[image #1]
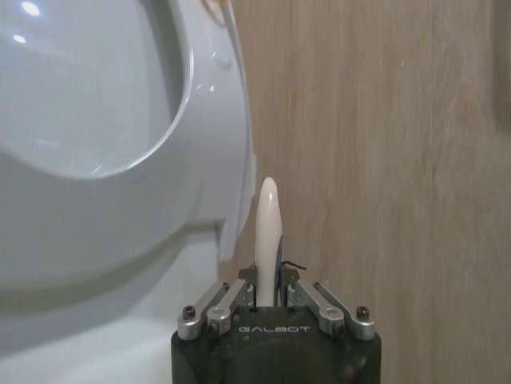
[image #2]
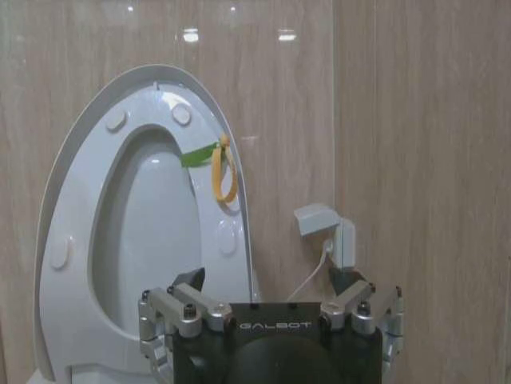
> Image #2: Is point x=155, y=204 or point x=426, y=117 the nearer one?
point x=426, y=117
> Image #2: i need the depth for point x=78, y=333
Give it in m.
0.44
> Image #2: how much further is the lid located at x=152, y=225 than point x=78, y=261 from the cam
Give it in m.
0.08
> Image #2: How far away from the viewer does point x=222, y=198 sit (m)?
0.42
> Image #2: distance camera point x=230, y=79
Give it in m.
0.75
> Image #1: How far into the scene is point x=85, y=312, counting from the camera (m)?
0.25
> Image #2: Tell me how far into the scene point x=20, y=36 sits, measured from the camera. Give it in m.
0.74
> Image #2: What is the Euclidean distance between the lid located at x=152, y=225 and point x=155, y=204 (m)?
0.03
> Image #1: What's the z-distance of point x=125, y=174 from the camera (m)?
0.23
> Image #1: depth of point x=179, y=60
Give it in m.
0.31
